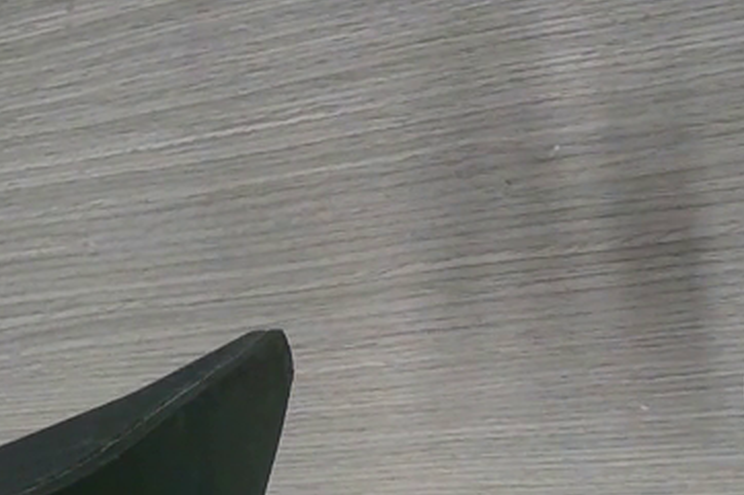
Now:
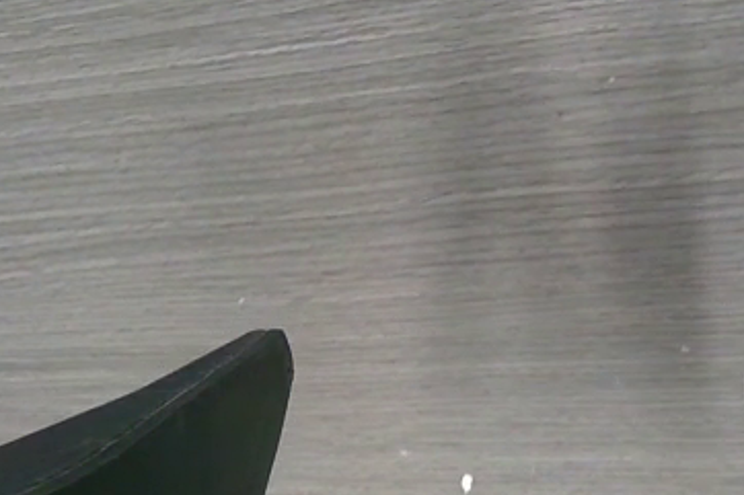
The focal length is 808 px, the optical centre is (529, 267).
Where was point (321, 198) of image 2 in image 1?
[284, 273]
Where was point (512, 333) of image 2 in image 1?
[476, 398]
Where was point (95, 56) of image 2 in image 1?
[59, 144]
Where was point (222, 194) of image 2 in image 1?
[189, 273]
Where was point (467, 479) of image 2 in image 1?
out of view
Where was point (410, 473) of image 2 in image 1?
out of view
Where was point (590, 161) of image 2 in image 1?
[541, 227]
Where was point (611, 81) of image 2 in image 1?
[556, 148]
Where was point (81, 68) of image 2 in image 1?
[46, 156]
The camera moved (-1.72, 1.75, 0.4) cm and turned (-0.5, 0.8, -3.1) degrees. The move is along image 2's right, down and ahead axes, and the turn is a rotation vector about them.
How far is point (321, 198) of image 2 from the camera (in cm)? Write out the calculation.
Same point in image 1: (284, 273)
Lens distortion: small
Without the rotation = (284, 273) rotated by (0.5, -0.8, 3.1) degrees = (272, 252)
Shift in y = 252 - 198 = 54 px
Pixels from centre = 252 - 267 = -15 px
Depth = (focal length · move down - pixels from centre · move ahead) / shift = (808 · 1.75 - (-15) · 0.4) / 54 = (1414 - (-6)) / 54 = 1420 / 54 = 26.3 cm
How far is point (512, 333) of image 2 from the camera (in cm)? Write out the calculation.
Same point in image 1: (476, 398)
Lens distortion: small
Without the rotation = (476, 398) rotated by (0.5, -0.8, 3.1) degrees = (458, 388)
Shift in y = 388 - 333 = 55 px
Pixels from centre = 388 - 267 = 121 px
Depth = (focal length · move down - pixels from centre · move ahead) / shift = (808 · 1.75 - 121 · 0.4) / 55 = (1414 - 48.4) / 55 = 1365.6 / 55 = 24.8 cm
